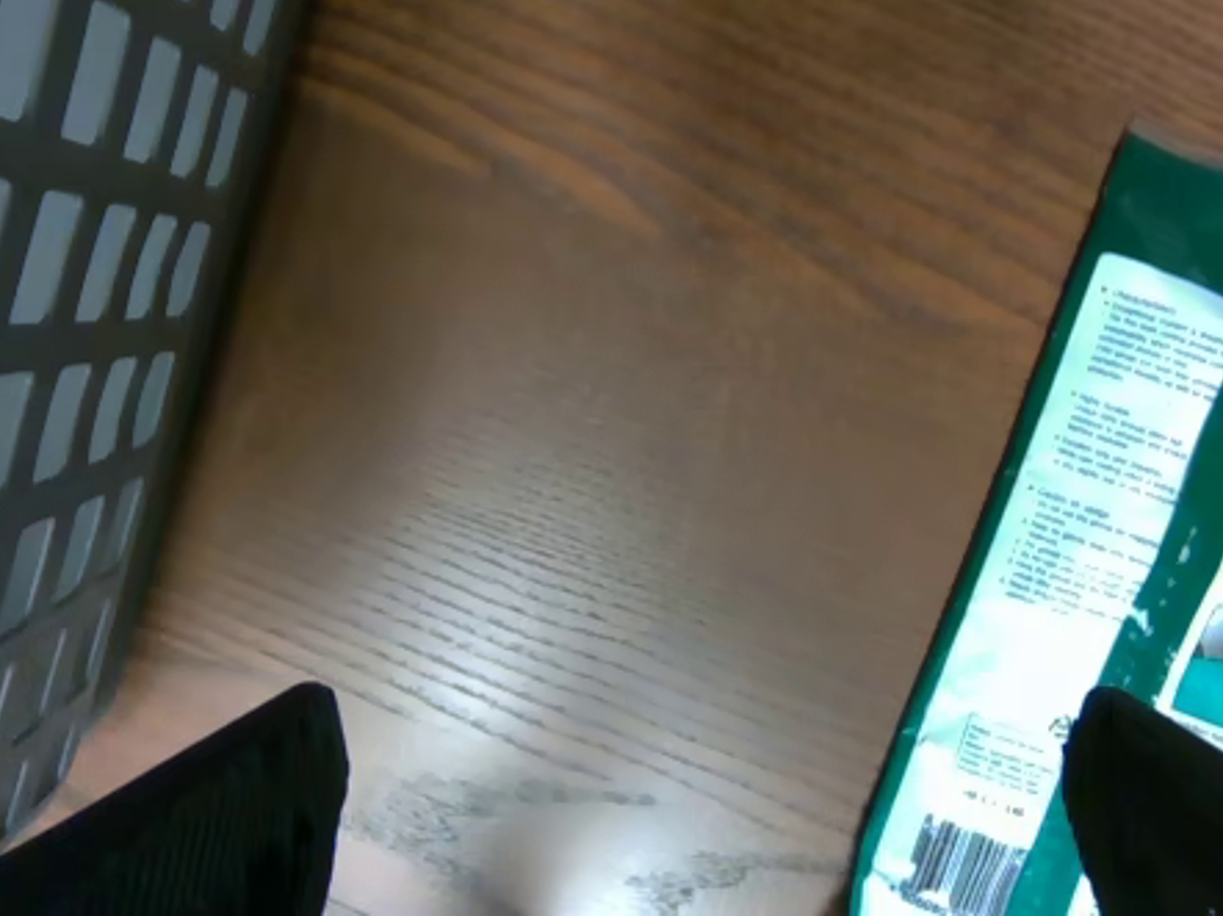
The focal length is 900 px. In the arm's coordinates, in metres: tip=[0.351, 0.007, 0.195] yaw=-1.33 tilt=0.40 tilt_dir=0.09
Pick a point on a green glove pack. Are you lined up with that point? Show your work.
Green glove pack: pixel (1191, 557)
Where the gripper would land: (657, 480)
Offset right in the image ≈ 0.174 m
Offset up in the image ≈ -0.023 m
Image right, in the arm's axes = (cos(yaw), sin(yaw)) = (cos(-1.33), sin(-1.33)) = (0.238, -0.971)
Image up, in the arm's axes = (-sin(yaw), cos(yaw)) = (0.971, 0.238)
Move = offset right * image right + offset up * image up = 0.174 * (0.238, -0.971) + (-0.023) * (0.971, 0.238) = (0.019, -0.174) m
Target = tip + move = (0.351, 0.007) + (0.019, -0.174) = (0.370, -0.167) m
Length of the move = sqrt(0.019^2 + (-0.174)^2) = 0.175 m
Lined up (within 0.02 m)? 0.175 >= 0.02, so no
